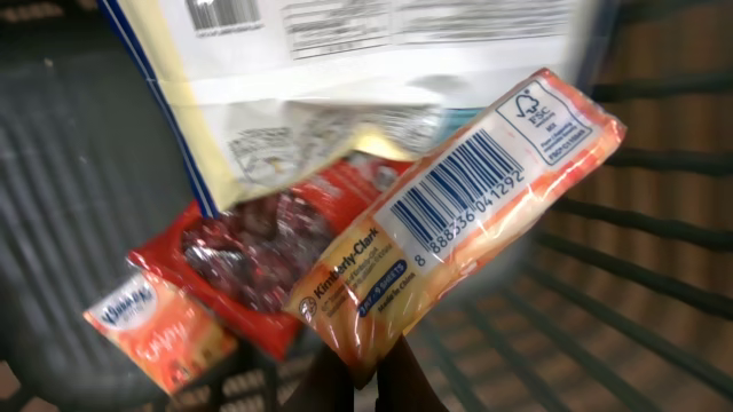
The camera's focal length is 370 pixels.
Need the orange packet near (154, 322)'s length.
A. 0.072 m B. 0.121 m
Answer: A. 0.072 m
